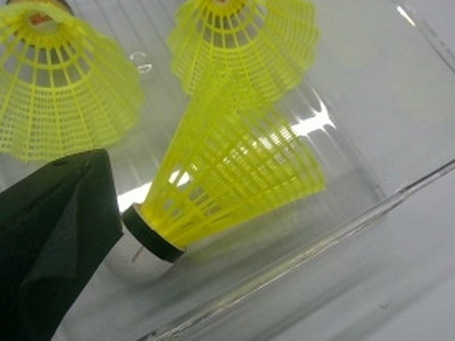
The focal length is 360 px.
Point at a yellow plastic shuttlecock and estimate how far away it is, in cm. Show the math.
Position in the image: (239, 166)
Edges: (183, 115), (236, 223)
Apparent span = sqrt((236 - 183)^2 + (223 - 115)^2) = 120 px
Actual span ≈ 4.4 cm
Distance = focal length * actual span / apparent span = 360 * 4.4 / 120 = 13.2 cm
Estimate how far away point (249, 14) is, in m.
0.185
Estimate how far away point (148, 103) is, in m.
0.177
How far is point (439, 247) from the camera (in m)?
0.177
